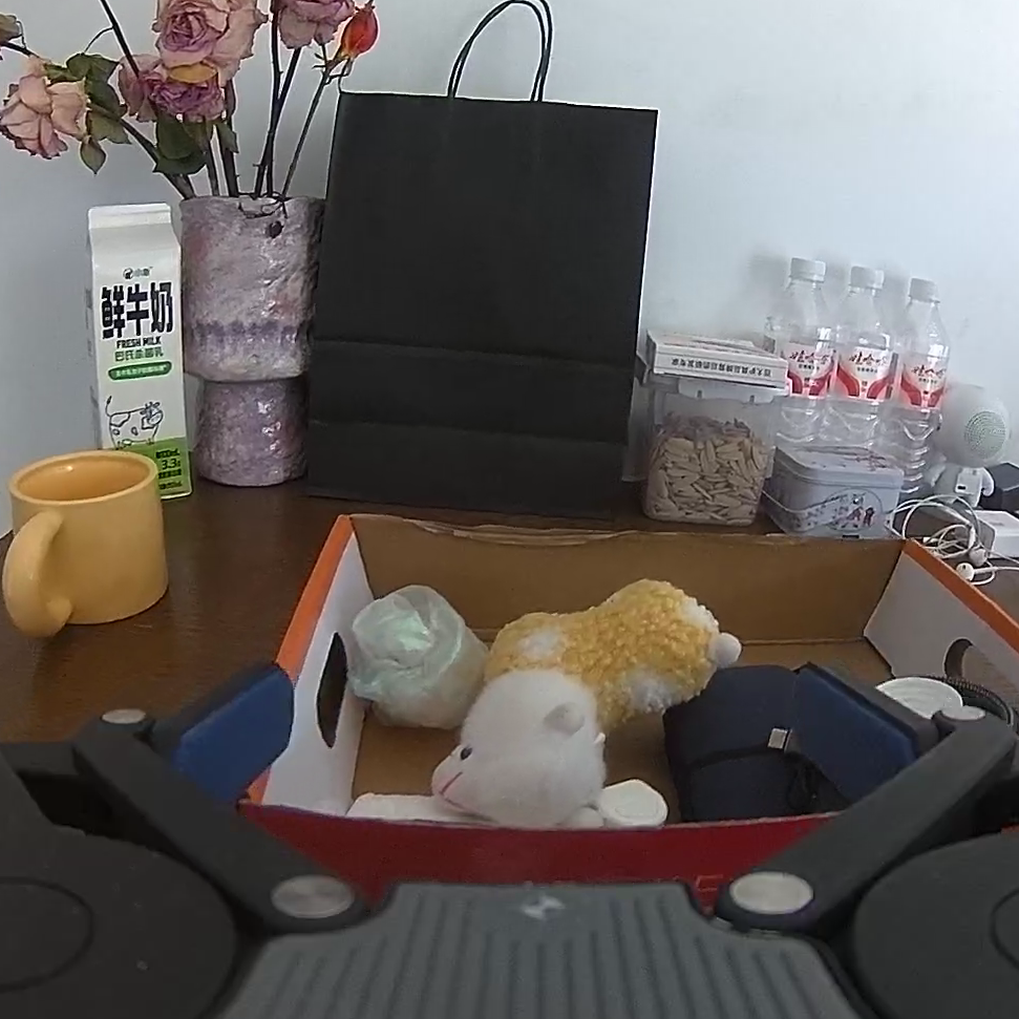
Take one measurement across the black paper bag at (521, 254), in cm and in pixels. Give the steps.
Physical size: about 24.7 cm
Edge pixels: (323, 236), (642, 265)
Size in the image = sqrt((642 - 323)^2 + (265 - 236)^2) = 320 px
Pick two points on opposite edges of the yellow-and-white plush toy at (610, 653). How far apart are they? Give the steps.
Physical size: about 4.9 cm
Edge pixels: (596, 605), (629, 717)
Size in the image = sqrt((629 - 596)^2 + (717 - 605)^2) = 117 px
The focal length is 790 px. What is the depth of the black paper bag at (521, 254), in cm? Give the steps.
Depth = focal length * physical size / size in the image = 790 * 24.7 / 320 = 61.0 cm
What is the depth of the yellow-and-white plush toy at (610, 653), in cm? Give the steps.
Depth = focal length * physical size / size in the image = 790 * 4.9 / 117 = 33.1 cm
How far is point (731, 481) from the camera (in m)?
0.624
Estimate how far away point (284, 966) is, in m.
0.048
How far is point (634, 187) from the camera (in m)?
0.560
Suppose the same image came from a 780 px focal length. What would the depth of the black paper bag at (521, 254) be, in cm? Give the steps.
Depth = focal length * physical size / size in the image = 780 * 24.7 / 320 = 60.2 cm
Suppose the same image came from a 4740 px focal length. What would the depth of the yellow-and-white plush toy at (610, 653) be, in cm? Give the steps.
Depth = focal length * physical size / size in the image = 4740 * 4.9 / 117 = 198.5 cm
